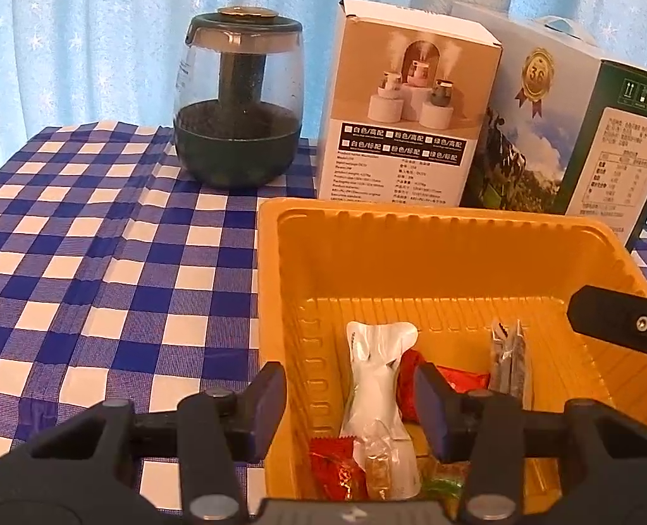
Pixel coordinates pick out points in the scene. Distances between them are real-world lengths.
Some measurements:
The distance from the point at (201, 446) to the point at (149, 69) is 77 cm.
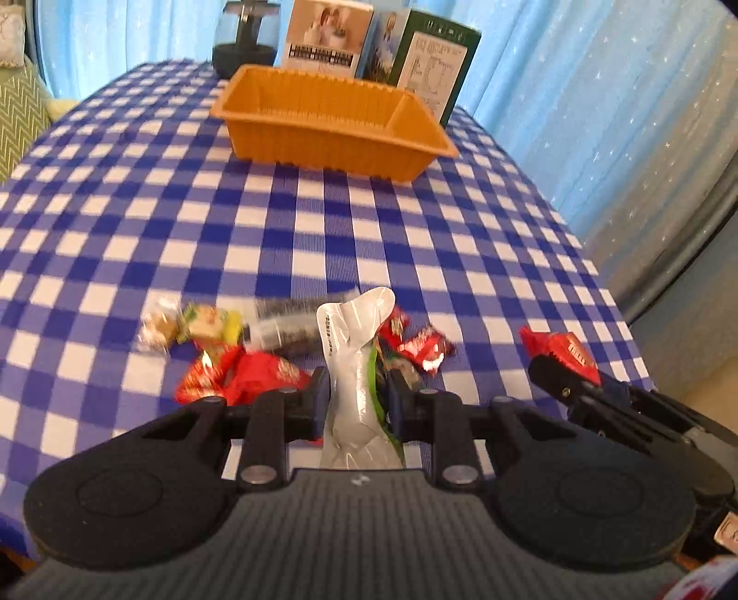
The distance from the point at (626, 293) to the point at (527, 108) is 80 cm.
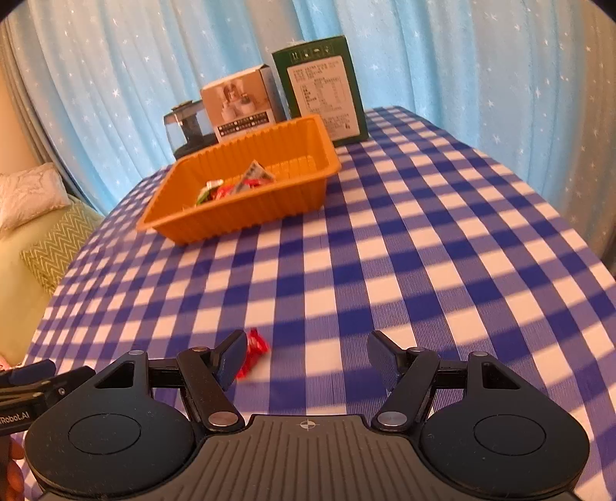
The distance from the point at (144, 64) to the point at (307, 375) is 108 cm.
